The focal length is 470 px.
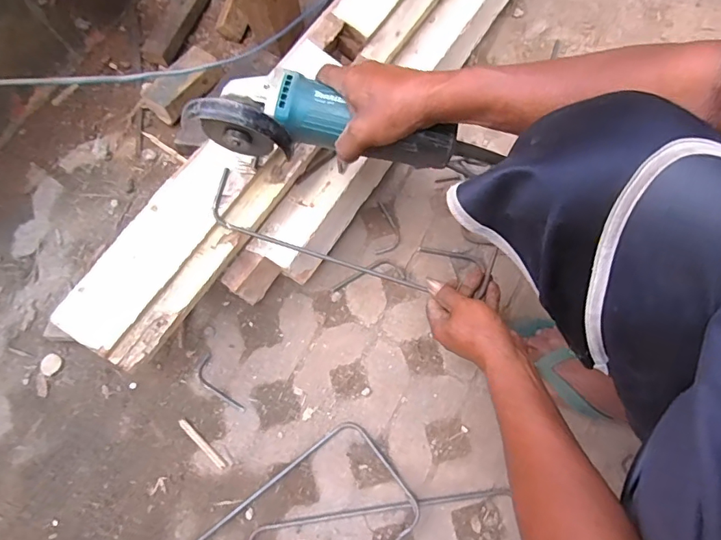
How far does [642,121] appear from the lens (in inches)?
11.44

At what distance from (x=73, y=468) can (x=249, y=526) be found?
0.257 metres

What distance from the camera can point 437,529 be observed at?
58.8 centimetres

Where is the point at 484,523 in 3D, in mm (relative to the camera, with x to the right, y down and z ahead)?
(156, 320, 590)

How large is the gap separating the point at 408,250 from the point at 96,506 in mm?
546

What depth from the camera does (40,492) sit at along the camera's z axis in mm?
626

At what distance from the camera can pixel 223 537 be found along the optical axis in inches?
23.65

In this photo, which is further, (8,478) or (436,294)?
(8,478)

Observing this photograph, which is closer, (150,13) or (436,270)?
(436,270)

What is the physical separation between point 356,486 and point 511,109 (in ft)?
1.601

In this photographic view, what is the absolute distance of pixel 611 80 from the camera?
367mm

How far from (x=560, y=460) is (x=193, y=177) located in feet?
1.619

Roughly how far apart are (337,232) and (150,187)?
327 mm

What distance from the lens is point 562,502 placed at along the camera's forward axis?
35.2 centimetres

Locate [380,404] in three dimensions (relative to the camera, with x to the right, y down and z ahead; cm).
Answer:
(2.8, 18.4, 63.9)

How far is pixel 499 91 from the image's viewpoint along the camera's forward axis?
0.397 meters

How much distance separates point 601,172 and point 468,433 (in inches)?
17.07

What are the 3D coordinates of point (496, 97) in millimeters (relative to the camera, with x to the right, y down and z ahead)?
(116, -147, 399)

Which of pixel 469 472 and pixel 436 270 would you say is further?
pixel 436 270

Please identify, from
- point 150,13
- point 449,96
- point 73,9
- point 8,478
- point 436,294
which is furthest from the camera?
point 150,13

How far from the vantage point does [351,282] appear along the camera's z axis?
688 mm

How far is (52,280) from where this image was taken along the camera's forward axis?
0.706 metres

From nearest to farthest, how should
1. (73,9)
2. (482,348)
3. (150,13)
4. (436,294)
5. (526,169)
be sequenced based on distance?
(526,169) → (482,348) → (436,294) → (73,9) → (150,13)
